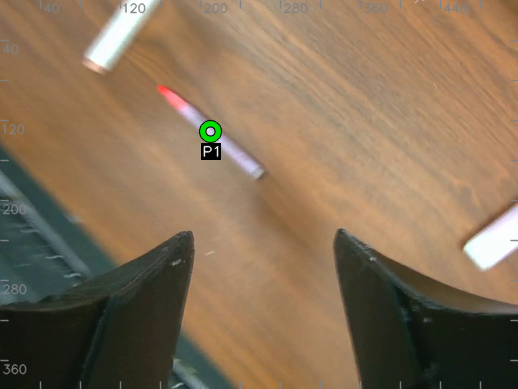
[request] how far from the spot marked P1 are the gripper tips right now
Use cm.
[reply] 12.7 cm
